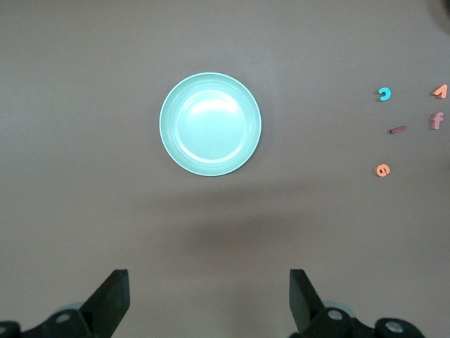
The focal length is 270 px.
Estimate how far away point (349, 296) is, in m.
0.597
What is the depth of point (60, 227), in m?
0.586
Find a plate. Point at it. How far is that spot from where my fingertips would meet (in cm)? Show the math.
Where the fingertips would meet: pixel (210, 275), depth: about 16.4 cm
Plate: pixel (209, 119), depth: about 54.1 cm
Ahead = object depth - fingertip depth = 54.1 - 16.4 = 37.7 cm
Right of the fingertips: about -2.4 cm
Down from the fingertips: about -16.6 cm
Straight-line distance = sqrt(ahead^2 + right^2 + down^2) = sqrt(37.7^2 + (-2.4)^2 + (-16.6)^2) = 41.3 cm
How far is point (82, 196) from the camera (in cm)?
57.4
